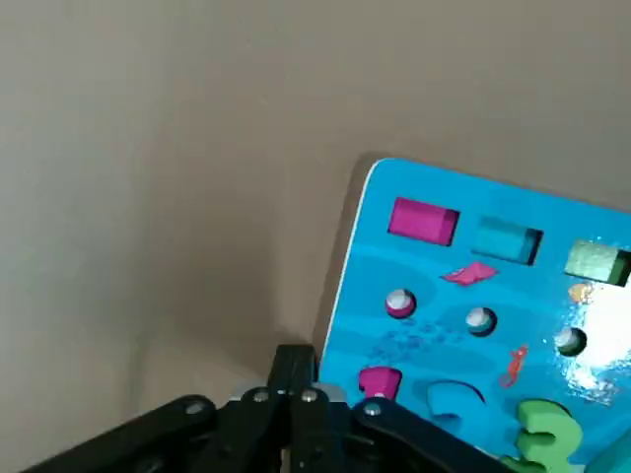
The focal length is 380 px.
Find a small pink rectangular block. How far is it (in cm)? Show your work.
Location: (417, 221)
Endpoints: (391, 214), (454, 229)
Apparent span = sqrt((454 - 391)**2 + (229 - 214)**2) = 65 px
Actual span ~ 2.3 cm
Distance = focal length * actual span / apparent span = 380 * 2.3 / 65 = 13.4 cm
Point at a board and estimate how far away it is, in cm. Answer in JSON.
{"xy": [485, 290], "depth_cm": 14.0}
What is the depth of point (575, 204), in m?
0.135
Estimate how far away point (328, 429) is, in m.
0.088
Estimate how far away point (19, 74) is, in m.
0.138
